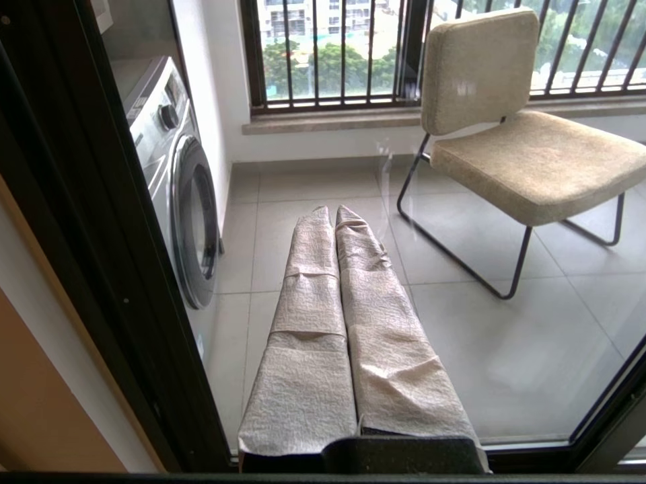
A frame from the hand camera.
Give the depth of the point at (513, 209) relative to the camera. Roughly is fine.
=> 141 cm.
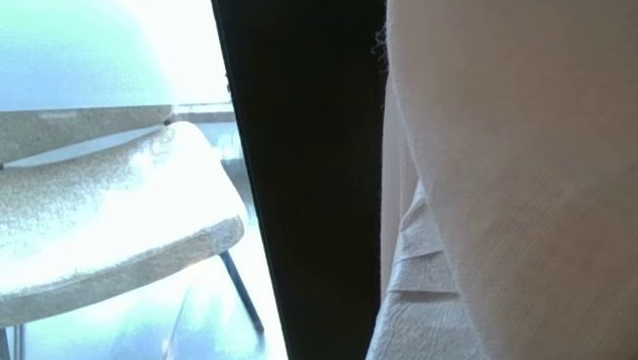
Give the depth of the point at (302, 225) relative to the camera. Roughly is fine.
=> 44 cm.
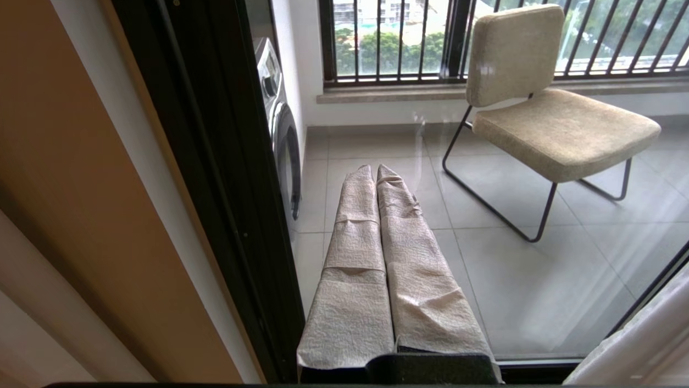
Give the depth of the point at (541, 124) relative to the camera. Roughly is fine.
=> 157 cm.
